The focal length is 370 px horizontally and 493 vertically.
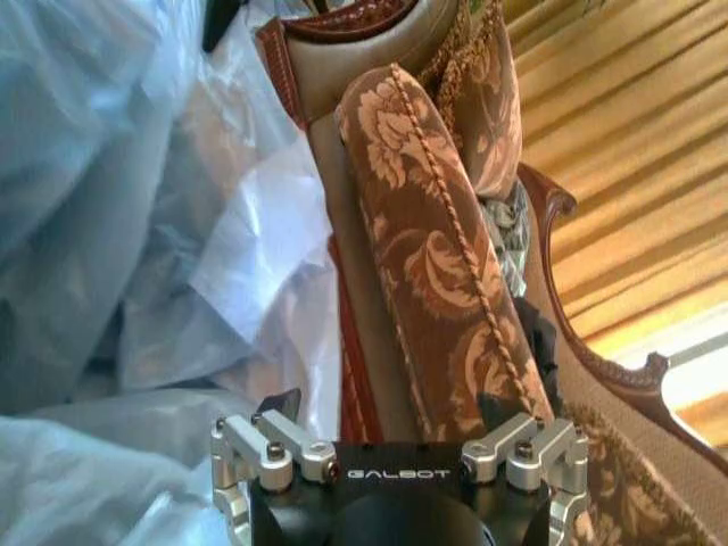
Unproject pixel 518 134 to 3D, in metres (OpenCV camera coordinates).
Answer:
(0.459, -0.335, 1.128)

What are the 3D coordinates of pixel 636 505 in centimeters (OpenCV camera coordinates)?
(77.3, 48.4, 106.1)

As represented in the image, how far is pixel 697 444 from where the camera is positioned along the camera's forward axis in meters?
1.304

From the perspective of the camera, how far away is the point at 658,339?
1.839 metres

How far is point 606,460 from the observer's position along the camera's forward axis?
42.81 inches

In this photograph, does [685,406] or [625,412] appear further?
[685,406]

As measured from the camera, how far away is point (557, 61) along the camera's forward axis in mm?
2231

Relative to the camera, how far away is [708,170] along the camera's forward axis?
1886 millimetres

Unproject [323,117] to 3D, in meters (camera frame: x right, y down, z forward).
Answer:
(-0.109, -0.302, 0.913)

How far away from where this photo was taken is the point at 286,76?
930 millimetres

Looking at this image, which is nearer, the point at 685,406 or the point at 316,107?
the point at 316,107

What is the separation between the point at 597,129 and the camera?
2.103 m

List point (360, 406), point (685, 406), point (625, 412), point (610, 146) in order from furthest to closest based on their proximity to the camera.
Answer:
point (610, 146) > point (685, 406) > point (625, 412) > point (360, 406)

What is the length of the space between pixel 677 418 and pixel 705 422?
0.616 metres

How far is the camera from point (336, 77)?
90.3 centimetres

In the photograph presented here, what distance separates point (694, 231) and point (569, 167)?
0.633 metres

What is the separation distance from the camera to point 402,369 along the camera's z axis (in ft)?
2.231

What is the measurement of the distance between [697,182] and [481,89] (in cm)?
176.1

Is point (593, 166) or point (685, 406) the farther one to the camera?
point (593, 166)

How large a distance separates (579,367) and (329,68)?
121.0 centimetres

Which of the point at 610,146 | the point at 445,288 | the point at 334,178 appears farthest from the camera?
the point at 610,146

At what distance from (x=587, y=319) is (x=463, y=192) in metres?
1.587

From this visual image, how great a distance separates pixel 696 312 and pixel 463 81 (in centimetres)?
174.5
